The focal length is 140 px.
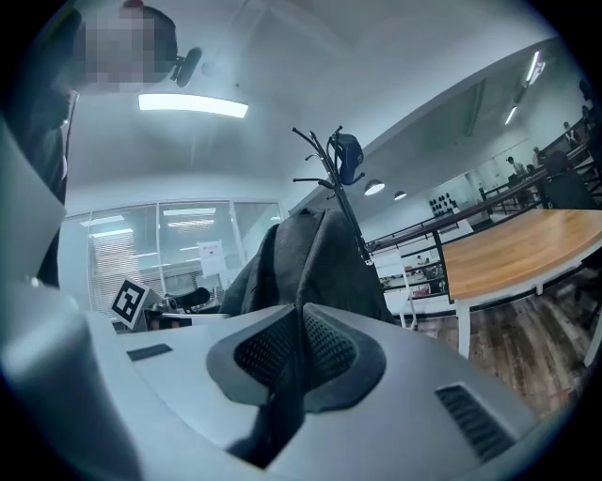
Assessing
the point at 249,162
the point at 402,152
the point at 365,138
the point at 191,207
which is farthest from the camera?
the point at 402,152

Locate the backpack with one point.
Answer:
[310, 258]

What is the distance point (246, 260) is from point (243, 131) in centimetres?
214.6

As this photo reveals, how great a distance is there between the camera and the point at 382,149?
9.869ft

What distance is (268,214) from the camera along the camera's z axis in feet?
8.57

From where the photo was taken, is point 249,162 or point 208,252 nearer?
point 208,252

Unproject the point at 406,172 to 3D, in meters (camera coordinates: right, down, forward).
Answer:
(3.524, -2.110, 3.930)

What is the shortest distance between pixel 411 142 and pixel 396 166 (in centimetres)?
94.7

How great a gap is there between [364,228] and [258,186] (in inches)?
239.76

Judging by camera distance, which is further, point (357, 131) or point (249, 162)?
point (249, 162)

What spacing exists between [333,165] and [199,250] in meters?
1.91

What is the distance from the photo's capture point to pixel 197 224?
1.77 metres

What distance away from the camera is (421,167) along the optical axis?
146.58 inches

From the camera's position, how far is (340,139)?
577 millimetres

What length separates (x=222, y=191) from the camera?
213.6cm

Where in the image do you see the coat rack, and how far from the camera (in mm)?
[329, 164], 648 mm

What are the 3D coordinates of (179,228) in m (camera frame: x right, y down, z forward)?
(-1.670, -0.086, 1.590)

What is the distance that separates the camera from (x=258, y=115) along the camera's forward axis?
1.86 meters

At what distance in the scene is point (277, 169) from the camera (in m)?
2.95
